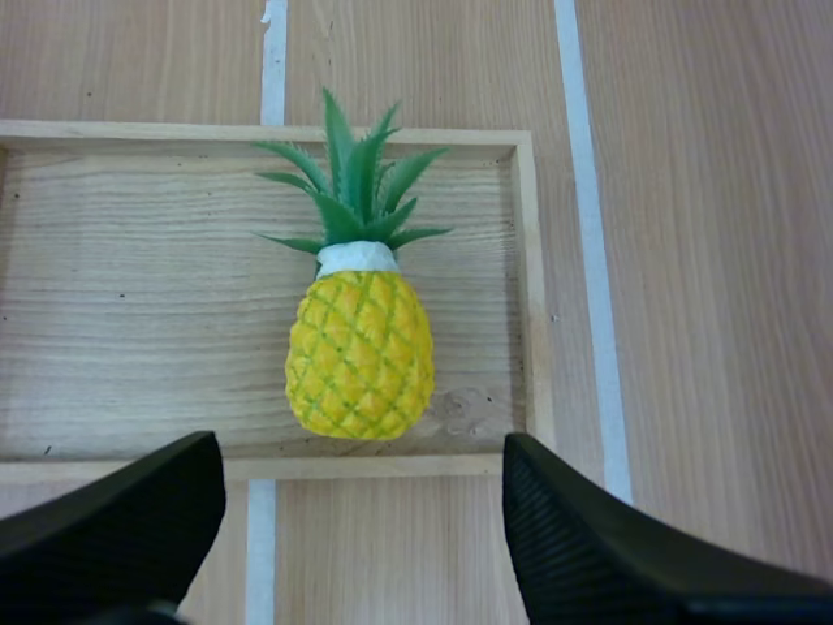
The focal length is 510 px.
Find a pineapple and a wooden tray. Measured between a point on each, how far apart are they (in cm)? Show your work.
Pineapple: at (359, 367), depth ≈ 17.4 cm
Wooden tray: at (149, 311), depth ≈ 22.9 cm
Offset in the image plane ≈ 10.5 cm
Depth offset = 22.9 − 17.4 = 5.5 cm
Total distance = √(offset in the image plane² + depth offset²) = √(10.5² + 5.5²) = 11.9 cm
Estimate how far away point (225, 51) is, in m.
0.267
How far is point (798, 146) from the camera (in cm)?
27.7
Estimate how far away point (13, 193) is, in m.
0.236
